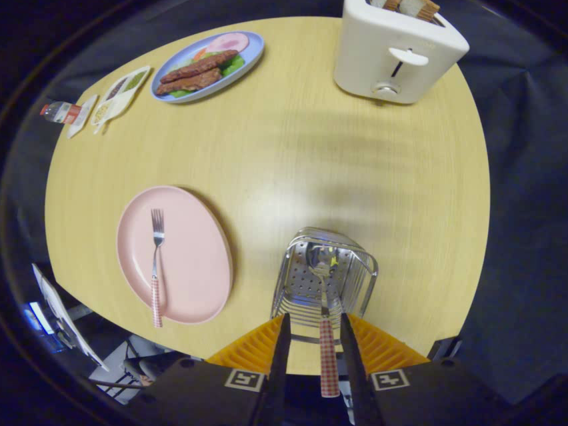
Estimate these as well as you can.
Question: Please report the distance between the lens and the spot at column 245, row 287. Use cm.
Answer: 26.1

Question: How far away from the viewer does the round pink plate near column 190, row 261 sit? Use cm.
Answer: 26.7

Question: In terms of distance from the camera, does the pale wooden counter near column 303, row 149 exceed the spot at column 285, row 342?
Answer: Yes.

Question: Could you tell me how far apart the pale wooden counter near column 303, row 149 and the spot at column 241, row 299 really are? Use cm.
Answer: 23.6

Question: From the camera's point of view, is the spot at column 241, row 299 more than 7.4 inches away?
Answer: Yes.

